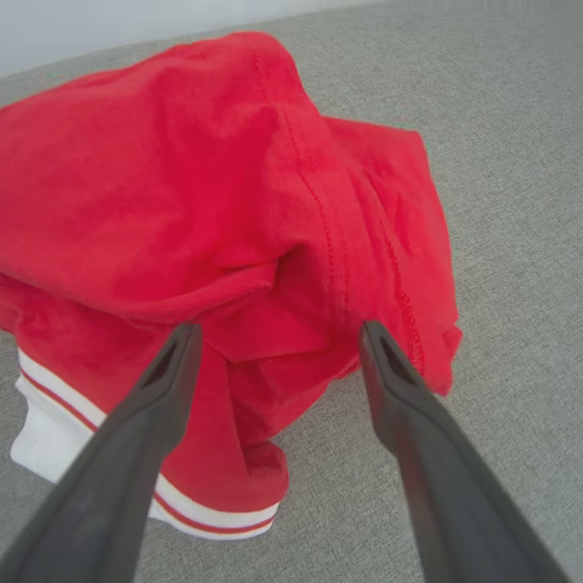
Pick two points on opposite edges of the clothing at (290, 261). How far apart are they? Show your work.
Actual span ≈ 17.8 cm
Edges: (20, 360), (441, 207)
Apparent span = sqrt((441 - 20)^2 + (360 - 207)^2) = 448 px
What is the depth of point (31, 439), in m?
0.18
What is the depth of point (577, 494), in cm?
20.0
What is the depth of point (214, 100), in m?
0.12
